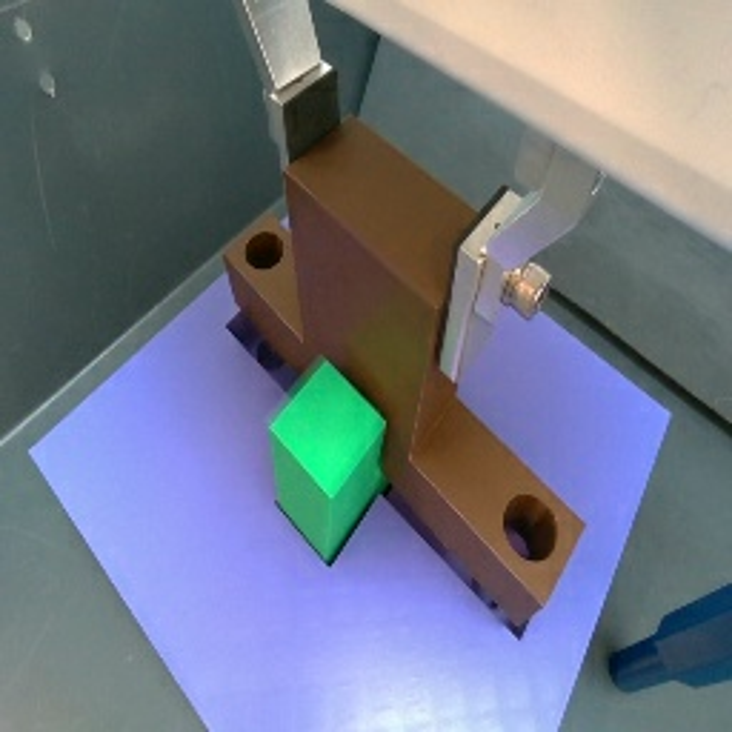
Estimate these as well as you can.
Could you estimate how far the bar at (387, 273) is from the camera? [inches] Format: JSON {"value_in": 4.9}
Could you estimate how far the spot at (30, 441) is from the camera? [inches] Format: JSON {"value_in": 10.3}
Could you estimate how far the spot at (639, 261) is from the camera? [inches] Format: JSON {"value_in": 12.4}
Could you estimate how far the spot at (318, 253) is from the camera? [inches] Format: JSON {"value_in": 5.8}
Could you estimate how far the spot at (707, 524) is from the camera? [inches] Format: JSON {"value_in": 10.8}
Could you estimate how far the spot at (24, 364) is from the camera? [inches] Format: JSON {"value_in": 10.2}
